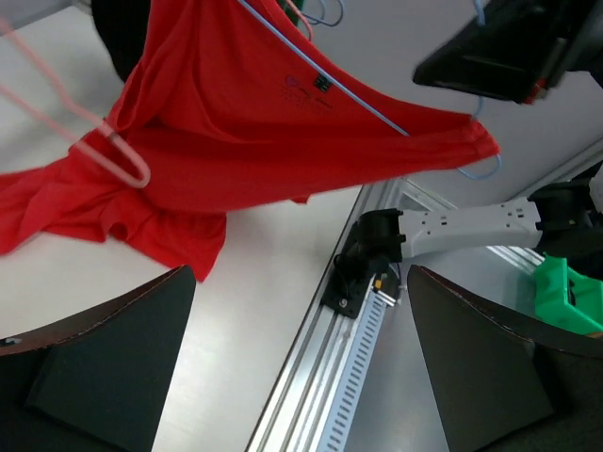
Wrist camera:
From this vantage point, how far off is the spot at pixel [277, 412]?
I'd say 20.4 inches.

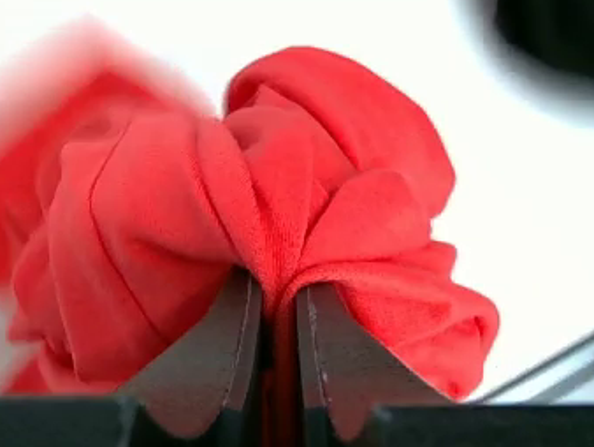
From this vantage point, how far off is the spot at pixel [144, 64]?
I'd say 16.5 inches.

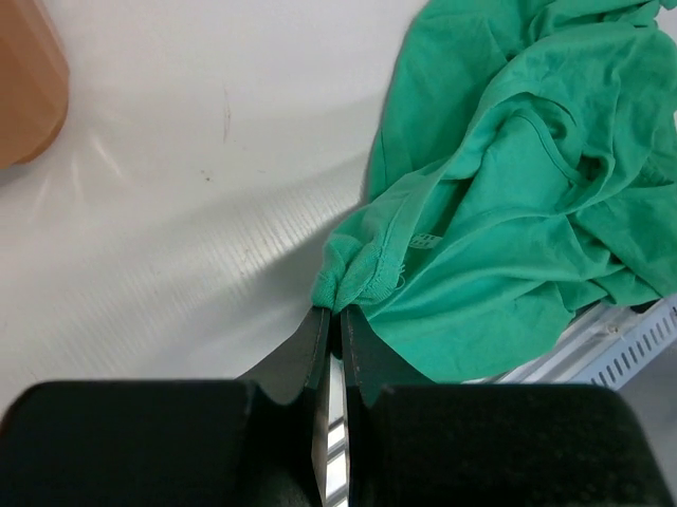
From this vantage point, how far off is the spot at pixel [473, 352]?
I'd say 12.3 inches.

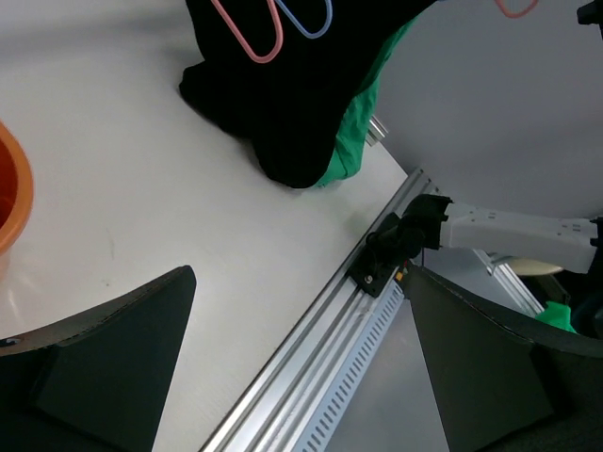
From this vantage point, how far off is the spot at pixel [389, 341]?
I'd say 24.1 inches.

